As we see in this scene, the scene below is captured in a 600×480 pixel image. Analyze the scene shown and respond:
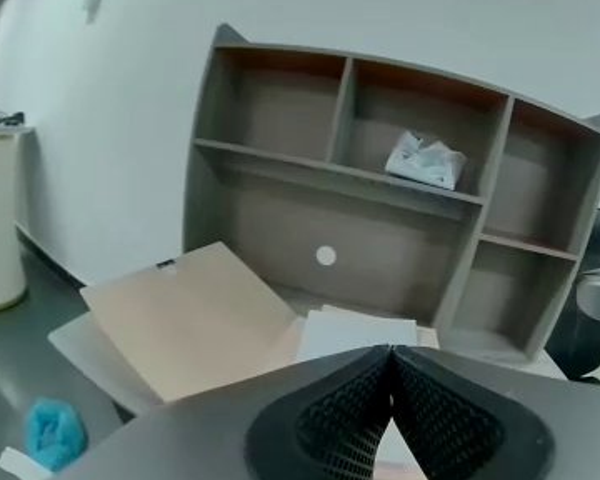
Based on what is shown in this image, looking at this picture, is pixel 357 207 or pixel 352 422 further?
pixel 357 207

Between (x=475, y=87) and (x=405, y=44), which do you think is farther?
(x=405, y=44)

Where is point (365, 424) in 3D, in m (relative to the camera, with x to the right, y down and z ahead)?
(0.021, 0.074, 0.087)

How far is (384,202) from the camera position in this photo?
1.787 ft

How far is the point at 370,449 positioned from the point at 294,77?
0.677 metres

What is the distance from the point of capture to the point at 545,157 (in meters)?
0.380

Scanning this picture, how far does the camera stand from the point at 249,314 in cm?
48.9

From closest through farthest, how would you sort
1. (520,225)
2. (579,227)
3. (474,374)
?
(474,374) < (579,227) < (520,225)

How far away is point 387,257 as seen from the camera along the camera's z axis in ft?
1.927

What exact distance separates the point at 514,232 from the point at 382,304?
0.388 m

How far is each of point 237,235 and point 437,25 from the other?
2.450 feet

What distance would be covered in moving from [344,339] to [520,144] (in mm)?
588

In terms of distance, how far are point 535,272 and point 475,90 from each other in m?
0.485

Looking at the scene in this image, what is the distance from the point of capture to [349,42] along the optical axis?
19.76 inches

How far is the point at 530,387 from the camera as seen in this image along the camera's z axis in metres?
0.048

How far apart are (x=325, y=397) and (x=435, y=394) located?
0.121 ft

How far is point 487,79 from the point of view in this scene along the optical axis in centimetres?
39.7

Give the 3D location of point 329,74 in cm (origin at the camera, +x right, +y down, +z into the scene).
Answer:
(4.5, -37.8, 51.1)

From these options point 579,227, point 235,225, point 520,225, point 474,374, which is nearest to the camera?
point 474,374

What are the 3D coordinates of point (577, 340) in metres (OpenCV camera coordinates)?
(1.032, 0.446, 0.561)

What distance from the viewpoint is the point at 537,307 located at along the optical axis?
0.429m

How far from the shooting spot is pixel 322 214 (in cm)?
61.8

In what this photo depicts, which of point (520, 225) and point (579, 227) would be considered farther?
point (520, 225)
